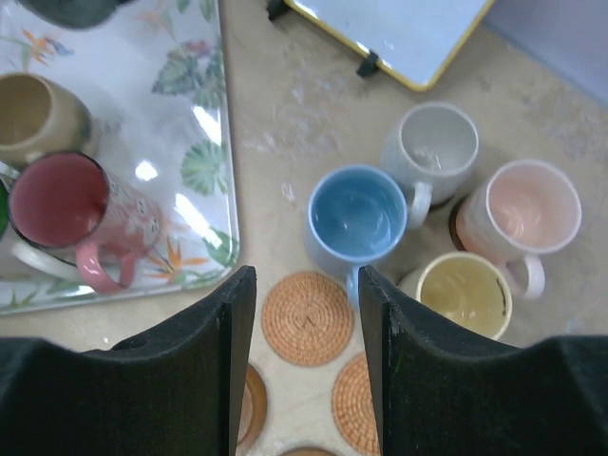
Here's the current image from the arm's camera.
Q1. Which way does the yellow cup near [461, 285] slide in the picture if it's pulled toward the light blue cup near [357, 208], left or right? Return JSON.
A1. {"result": "left"}

Q2. Which way should the gripper move sideways to back away from the light blue cup near [357, 208], left or right, from the camera's view? Return JSON.
A2. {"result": "left"}

Q3. If the screen darkens row by row starting at the top, which of the yellow cup near [461, 285] or the light blue cup near [357, 208] goes dark first? Return JSON.
A3. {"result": "the light blue cup"}

